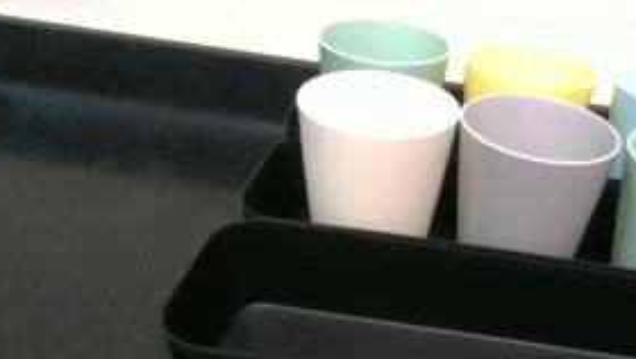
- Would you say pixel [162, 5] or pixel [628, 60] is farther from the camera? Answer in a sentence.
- The farther one is pixel [162, 5].
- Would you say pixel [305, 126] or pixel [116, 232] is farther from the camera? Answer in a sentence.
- The farther one is pixel [116, 232].
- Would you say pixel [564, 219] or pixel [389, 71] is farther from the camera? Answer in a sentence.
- The farther one is pixel [389, 71].
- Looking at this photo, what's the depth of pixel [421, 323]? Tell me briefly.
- Looks like 345 millimeters.
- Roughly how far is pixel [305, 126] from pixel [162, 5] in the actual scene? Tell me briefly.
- Best guess: 249 millimeters.
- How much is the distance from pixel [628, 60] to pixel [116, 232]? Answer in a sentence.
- The distance is about 338 millimeters.
